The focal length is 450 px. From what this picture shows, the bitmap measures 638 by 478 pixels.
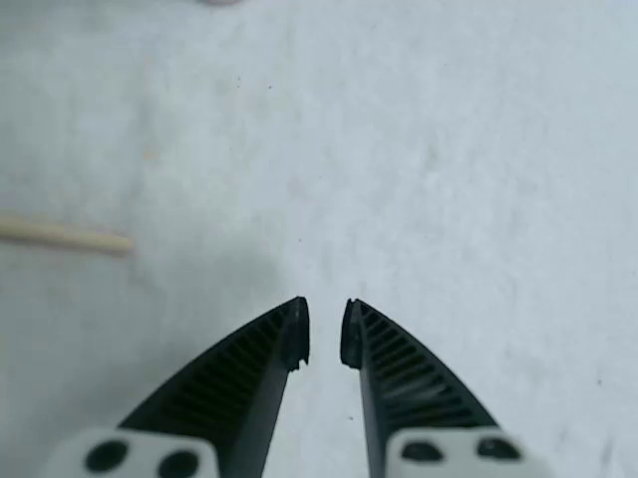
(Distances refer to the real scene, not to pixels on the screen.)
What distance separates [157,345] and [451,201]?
11.7cm

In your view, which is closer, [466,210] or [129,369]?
[129,369]

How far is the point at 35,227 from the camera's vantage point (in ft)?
0.410

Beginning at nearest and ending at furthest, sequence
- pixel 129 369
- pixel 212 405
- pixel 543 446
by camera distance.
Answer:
pixel 212 405, pixel 129 369, pixel 543 446

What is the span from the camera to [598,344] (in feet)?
0.611

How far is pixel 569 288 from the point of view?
0.187m

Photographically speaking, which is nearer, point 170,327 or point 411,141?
point 170,327

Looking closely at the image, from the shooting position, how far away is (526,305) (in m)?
0.178

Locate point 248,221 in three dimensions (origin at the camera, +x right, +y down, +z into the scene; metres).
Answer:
(-0.027, -0.006, 0.147)

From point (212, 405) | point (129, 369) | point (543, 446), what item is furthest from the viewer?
point (543, 446)

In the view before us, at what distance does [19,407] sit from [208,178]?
0.267 feet

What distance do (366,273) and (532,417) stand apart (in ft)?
0.276

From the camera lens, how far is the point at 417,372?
0.319 ft

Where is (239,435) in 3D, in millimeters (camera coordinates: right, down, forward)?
(-16, 36, 82)

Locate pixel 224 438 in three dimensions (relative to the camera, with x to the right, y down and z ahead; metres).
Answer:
(-0.019, 0.036, 0.081)

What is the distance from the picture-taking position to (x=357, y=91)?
0.563 ft

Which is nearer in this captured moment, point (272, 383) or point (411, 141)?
point (272, 383)

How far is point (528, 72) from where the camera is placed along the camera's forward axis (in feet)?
0.671

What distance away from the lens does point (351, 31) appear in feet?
0.578

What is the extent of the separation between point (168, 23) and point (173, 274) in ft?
0.278

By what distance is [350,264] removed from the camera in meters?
0.156

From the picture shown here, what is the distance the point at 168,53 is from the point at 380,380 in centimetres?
12.4

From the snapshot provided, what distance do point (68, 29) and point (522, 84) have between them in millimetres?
179
